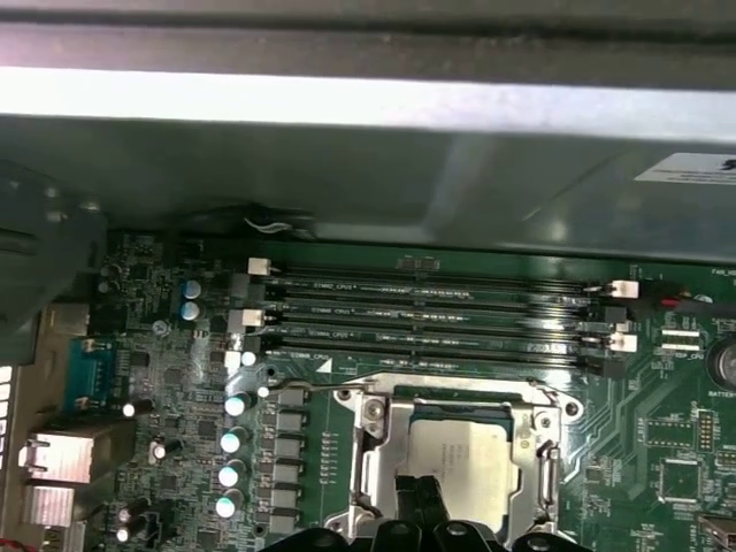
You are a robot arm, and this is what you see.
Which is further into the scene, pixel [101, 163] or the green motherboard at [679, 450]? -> the green motherboard at [679, 450]
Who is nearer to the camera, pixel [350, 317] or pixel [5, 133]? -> pixel [5, 133]
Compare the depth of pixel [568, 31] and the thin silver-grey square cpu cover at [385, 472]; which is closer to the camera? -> pixel [568, 31]
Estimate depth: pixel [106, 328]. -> 18 centimetres
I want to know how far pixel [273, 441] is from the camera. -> 19 centimetres
